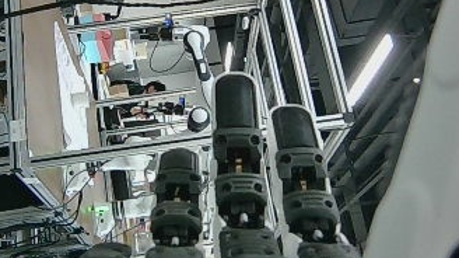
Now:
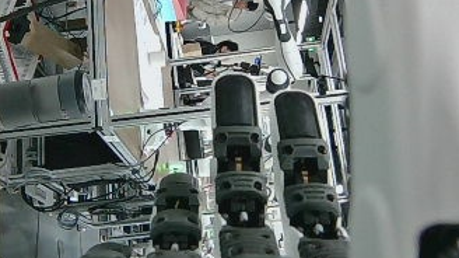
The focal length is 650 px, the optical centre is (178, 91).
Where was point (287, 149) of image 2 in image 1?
moved
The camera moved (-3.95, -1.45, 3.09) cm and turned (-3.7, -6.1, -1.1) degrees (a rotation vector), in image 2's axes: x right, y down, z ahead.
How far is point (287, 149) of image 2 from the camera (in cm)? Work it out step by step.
Match in image 1: it moved, so can't triangulate
Depth ~ 27.6 cm
